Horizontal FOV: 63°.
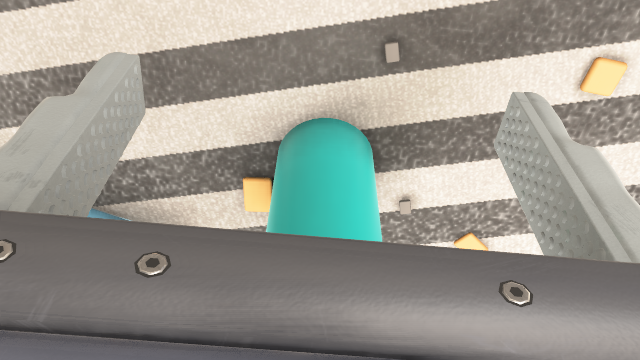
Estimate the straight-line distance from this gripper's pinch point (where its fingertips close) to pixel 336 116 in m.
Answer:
0.183

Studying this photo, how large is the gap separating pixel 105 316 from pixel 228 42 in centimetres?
27.2

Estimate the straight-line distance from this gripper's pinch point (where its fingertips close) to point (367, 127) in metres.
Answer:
0.189

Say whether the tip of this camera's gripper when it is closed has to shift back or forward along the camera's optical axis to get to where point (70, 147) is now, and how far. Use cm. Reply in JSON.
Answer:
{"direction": "back", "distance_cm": 4.9}

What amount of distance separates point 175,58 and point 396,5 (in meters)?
0.137

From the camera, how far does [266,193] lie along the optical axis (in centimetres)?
37.7

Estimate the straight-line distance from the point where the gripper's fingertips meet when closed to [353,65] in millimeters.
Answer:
168

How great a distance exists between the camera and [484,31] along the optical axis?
0.308m

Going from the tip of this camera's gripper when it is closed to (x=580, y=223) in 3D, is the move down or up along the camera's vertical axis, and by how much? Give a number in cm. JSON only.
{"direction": "down", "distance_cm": 3.3}

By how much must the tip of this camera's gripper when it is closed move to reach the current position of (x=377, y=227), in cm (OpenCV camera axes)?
(2.9, 5.0, 12.2)

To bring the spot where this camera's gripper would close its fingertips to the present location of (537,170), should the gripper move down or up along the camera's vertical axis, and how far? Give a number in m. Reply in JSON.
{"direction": "down", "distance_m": 0.022}

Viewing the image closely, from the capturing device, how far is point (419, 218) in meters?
0.394

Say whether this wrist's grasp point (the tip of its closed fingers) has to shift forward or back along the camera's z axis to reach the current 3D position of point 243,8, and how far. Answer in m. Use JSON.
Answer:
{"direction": "forward", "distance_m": 0.141}

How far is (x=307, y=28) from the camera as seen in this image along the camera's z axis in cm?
30.9

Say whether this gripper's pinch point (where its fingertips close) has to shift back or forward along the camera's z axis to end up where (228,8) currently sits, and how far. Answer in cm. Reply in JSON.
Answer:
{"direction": "forward", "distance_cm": 14.1}

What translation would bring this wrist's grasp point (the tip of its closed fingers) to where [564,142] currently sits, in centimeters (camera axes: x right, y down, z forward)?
(6.1, 1.5, -2.8)

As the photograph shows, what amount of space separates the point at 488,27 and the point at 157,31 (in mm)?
195

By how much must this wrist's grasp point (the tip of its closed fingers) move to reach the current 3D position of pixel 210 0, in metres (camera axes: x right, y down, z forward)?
(-0.064, -0.079, 0.138)

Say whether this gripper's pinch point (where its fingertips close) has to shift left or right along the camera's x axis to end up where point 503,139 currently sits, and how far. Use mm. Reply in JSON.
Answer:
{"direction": "right", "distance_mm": 55}

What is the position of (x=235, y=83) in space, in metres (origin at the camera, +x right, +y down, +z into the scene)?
(-0.053, -0.061, 0.331)
